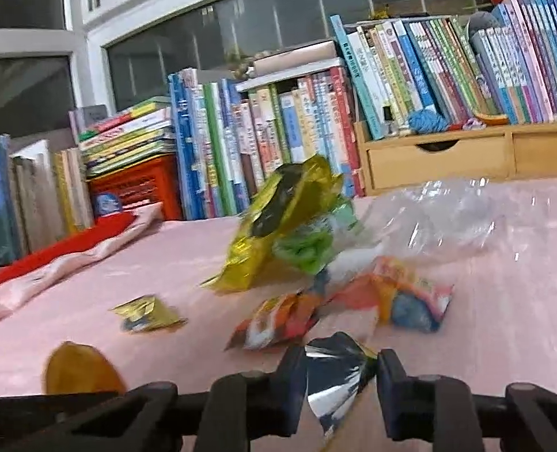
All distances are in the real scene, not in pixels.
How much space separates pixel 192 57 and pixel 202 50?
0.037m

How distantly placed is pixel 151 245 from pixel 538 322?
590mm

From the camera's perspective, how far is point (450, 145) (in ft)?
2.197

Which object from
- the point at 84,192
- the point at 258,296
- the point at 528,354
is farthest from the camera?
the point at 84,192

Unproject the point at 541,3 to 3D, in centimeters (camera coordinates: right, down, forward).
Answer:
(43.3, -39.9, 56.7)

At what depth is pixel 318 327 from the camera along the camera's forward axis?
0.876ft

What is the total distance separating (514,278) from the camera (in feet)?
0.927

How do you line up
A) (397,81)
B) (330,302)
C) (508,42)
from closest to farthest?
(330,302) < (508,42) < (397,81)

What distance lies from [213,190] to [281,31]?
0.472m

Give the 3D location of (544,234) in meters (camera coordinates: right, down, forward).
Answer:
(0.249, 0.005, 0.351)

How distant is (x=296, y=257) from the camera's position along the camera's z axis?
34.2cm

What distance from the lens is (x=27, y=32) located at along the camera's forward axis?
0.915 metres

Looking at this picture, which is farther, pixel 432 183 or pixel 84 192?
pixel 84 192

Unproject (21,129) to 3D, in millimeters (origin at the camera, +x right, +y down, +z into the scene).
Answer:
(-666, -252, 938)

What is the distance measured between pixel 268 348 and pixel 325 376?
15.5 cm

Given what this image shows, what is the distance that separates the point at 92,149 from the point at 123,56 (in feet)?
1.353

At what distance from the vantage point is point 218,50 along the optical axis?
108.4 centimetres

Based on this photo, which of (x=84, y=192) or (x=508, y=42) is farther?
(x=84, y=192)

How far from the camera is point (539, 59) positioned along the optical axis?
591 millimetres

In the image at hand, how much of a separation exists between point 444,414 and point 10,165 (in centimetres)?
79.9

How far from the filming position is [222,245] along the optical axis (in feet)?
1.877

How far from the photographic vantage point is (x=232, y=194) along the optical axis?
845 millimetres

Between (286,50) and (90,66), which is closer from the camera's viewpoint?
(286,50)
